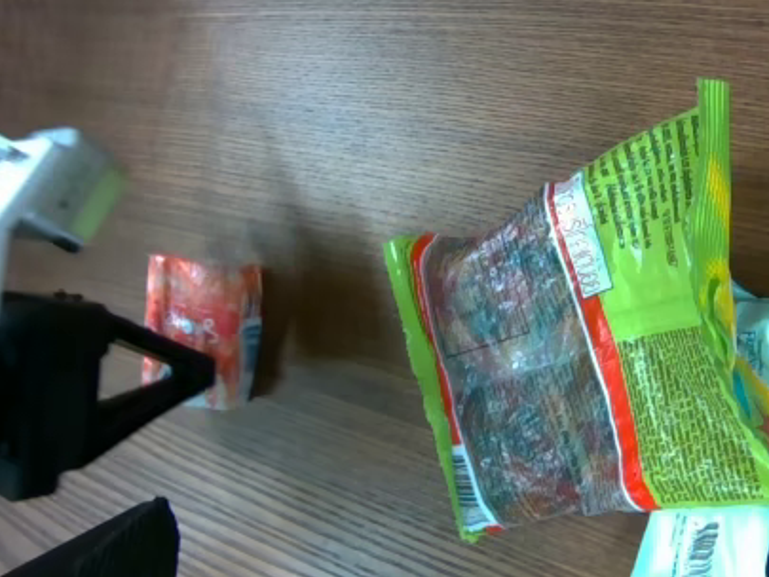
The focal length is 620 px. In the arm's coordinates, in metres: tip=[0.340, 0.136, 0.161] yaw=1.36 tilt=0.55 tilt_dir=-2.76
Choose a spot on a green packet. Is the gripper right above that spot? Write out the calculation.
Green packet: pixel (602, 414)
Where the gripper would land: (596, 415)
Gap right in the picture: about 0.002 m
Gap up in the picture: about 0.000 m
Picture right, in the arm's axes = (cos(yaw), sin(yaw)) = (cos(1.36), sin(1.36)) = (0.209, 0.978)
Picture up, in the arm's axes = (-sin(yaw), cos(yaw)) = (-0.978, 0.209)
Move = gap right * picture right + gap up * picture up = 0.002 * (0.209, 0.978) + 0.000 * (-0.978, 0.209) = (0.000, 0.002) m
Target = tip + move = (0.340, 0.136) + (0.000, 0.002) = (0.340, 0.138) m
Distance to move = sqrt(0.000^2 + 0.002^2) = 0.002 m
Lined up (within 0.02 m)? 0.002 < 0.02, so yes
